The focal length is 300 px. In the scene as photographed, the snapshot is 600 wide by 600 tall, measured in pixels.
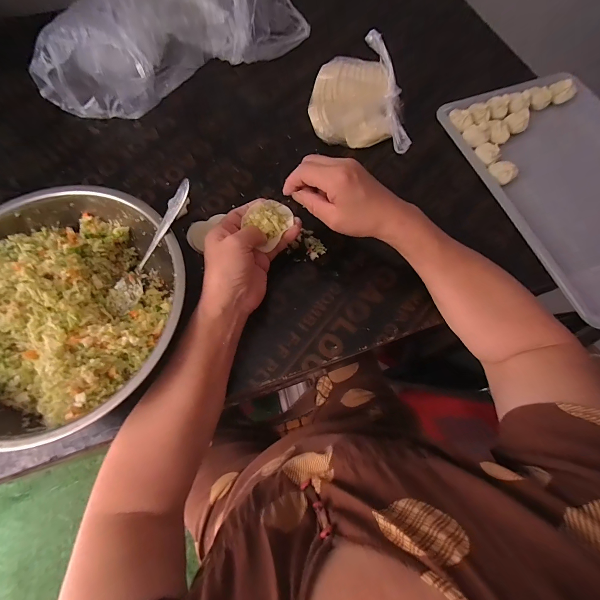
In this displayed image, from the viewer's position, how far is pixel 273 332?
0.35 metres

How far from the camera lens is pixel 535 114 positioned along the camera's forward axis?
1.527 feet

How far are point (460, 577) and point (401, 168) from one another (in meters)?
0.44

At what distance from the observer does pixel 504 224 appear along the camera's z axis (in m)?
0.39

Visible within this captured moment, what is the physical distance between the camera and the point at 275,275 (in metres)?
0.38

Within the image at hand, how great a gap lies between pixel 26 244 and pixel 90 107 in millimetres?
267

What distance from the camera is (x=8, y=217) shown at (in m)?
0.33

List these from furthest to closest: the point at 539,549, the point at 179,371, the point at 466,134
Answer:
the point at 466,134 > the point at 179,371 > the point at 539,549

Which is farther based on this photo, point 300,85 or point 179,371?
point 300,85

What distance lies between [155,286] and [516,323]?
0.40 metres

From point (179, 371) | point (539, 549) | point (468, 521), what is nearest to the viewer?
point (539, 549)

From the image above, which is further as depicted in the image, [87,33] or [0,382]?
[87,33]

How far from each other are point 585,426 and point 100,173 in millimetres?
602

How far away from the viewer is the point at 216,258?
0.964 ft

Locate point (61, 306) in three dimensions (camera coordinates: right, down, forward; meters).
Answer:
(-0.242, 0.007, 0.307)

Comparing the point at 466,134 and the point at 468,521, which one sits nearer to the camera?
the point at 468,521

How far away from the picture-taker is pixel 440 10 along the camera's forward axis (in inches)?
21.36

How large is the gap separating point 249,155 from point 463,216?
0.31 meters

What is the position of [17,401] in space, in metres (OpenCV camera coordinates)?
(-0.274, 0.098, 0.294)

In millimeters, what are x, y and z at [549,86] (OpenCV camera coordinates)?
(375, -321, 456)

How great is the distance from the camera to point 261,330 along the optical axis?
0.35m

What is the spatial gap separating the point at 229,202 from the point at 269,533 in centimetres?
37.3

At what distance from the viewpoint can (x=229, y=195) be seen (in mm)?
424
